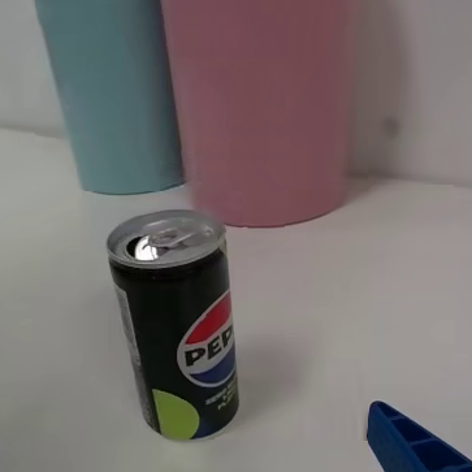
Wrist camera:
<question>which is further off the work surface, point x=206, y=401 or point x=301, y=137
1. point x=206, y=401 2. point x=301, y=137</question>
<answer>2</answer>
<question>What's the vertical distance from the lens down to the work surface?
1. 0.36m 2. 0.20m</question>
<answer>2</answer>
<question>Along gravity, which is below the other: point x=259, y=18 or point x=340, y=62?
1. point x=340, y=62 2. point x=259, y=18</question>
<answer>1</answer>
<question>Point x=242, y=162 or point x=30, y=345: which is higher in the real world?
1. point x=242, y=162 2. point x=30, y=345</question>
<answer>1</answer>
